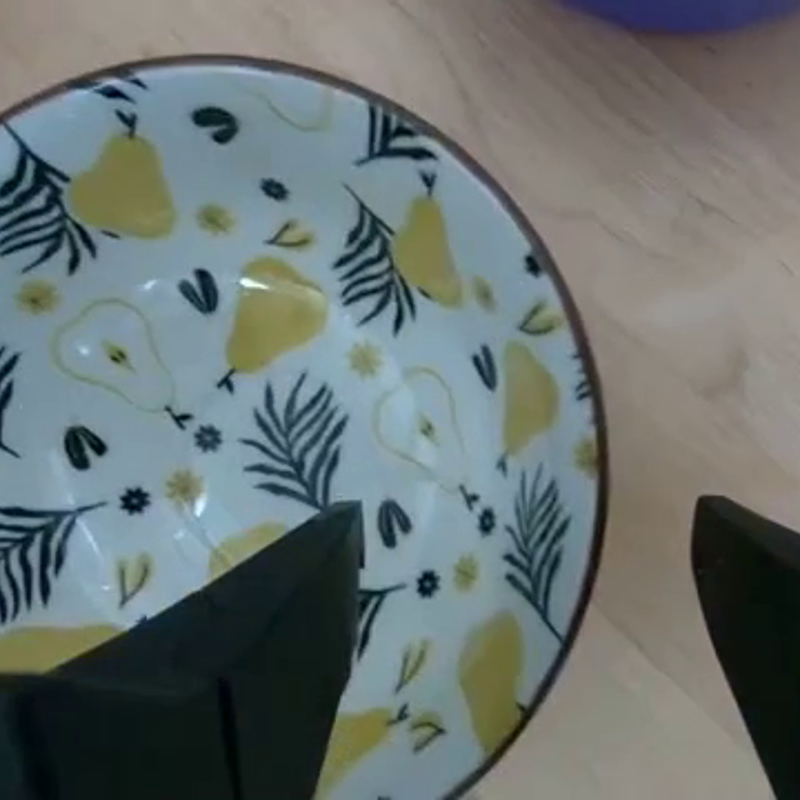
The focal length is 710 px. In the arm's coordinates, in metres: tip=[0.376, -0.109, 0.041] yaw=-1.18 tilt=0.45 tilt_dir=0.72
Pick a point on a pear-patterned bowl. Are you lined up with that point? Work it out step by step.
Pear-patterned bowl: at (205, 323)
Going straight down, the gripper lands at: (536, 498)
Offset right in the image ≈ -0.067 m
Offset up in the image ≈ 0.036 m
Image right, in the arm's axes = (cos(yaw), sin(yaw)) = (cos(-1.18), sin(-1.18)) = (0.381, -0.925)
Image up, in the arm's axes = (-sin(yaw), cos(yaw)) = (0.925, 0.381)
Move = offset right · image right + offset up · image up = -0.067 · (0.381, -0.925) + 0.036 · (0.925, 0.381) = (0.008, 0.076) m
Target = tip + move = (0.376, -0.109) + (0.008, 0.076) = (0.384, -0.033) m
Length of the move = √(0.008² + 0.076²) = 0.076 m
Lined up (within 0.02 m)? 0.076 ≥ 0.02, so no
